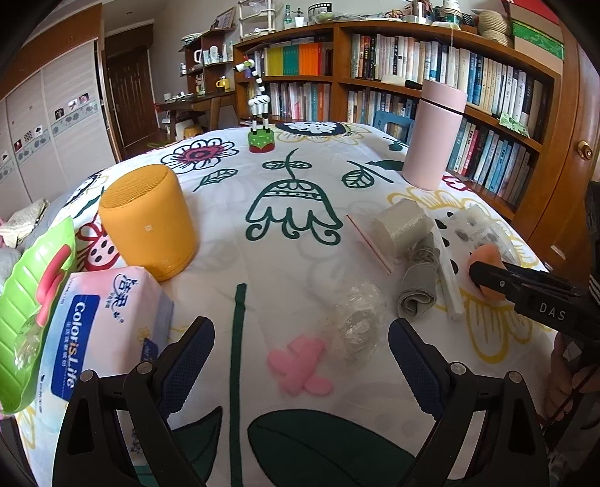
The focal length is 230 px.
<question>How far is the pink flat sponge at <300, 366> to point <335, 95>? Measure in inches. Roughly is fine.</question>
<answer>39</answer>
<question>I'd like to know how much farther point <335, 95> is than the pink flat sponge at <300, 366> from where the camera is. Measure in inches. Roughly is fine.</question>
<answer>27</answer>
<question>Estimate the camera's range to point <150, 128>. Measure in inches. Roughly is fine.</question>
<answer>145</answer>
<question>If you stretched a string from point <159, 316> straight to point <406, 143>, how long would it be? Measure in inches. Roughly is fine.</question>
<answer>35</answer>
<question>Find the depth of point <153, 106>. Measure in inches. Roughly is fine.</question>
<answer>138</answer>
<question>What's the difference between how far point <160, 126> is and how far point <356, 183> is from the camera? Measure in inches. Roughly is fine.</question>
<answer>131</answer>
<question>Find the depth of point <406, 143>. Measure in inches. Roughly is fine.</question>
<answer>29</answer>
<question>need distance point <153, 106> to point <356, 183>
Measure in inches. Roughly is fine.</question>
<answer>209</answer>
